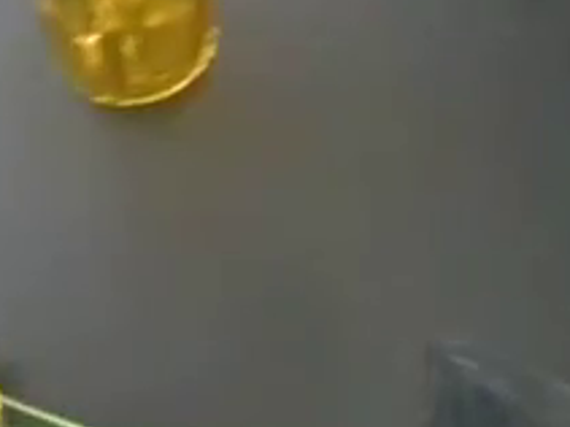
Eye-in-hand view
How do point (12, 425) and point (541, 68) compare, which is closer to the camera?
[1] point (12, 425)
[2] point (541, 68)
[1] point (12, 425)
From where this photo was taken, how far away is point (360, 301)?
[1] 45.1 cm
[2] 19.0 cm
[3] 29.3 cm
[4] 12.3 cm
[3] 29.3 cm
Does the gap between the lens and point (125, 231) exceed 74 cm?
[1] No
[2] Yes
[1] No
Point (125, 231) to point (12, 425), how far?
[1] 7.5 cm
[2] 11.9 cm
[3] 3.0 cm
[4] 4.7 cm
[1] 7.5 cm
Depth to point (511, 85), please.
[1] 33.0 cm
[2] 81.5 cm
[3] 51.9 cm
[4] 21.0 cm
[1] 33.0 cm
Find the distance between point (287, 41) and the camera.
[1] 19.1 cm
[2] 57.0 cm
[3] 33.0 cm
[3] 33.0 cm
